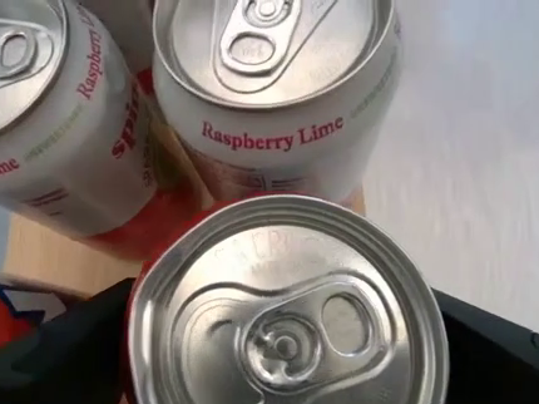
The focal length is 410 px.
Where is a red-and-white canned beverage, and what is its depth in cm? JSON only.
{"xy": [15, 99], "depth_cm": 10.1}
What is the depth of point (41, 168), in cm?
10.9
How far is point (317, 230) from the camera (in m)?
0.079
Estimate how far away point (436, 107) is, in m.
0.352
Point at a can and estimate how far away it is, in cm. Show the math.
Position in the image: (288, 346)
Edges: (129, 322), (441, 322)
Size in pixels = 441 - 129 = 312 px
Physical size ≈ 5.5 cm
Depth = focal length * physical size / size in pixels = 410 * 5.5 / 312 = 7.2 cm
